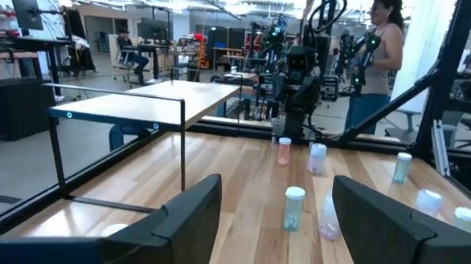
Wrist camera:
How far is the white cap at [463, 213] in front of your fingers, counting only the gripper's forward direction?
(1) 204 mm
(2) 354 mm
(1)

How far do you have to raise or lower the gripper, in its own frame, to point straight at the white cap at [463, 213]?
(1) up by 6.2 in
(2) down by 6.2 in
(2)

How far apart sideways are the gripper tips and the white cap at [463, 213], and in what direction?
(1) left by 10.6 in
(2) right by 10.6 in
(2)

